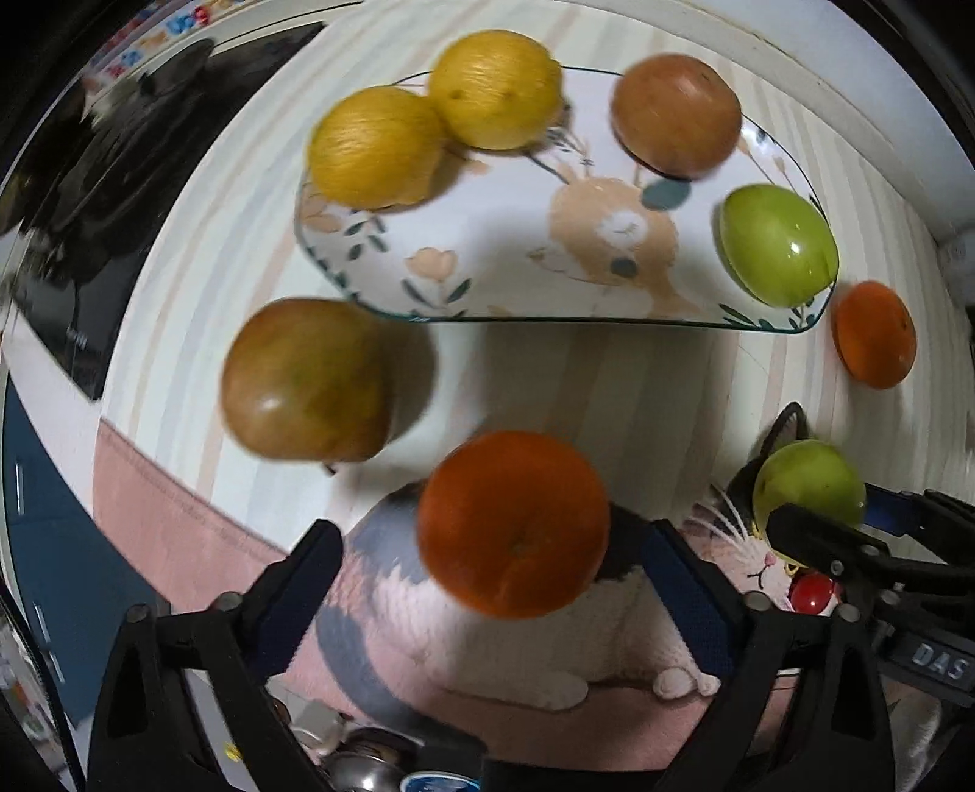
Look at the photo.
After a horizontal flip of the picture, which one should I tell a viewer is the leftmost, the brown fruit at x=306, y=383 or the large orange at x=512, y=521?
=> the large orange
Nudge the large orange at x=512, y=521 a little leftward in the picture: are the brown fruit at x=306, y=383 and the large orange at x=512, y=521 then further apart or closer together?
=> closer together
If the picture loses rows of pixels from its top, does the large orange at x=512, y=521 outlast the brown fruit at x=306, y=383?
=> yes
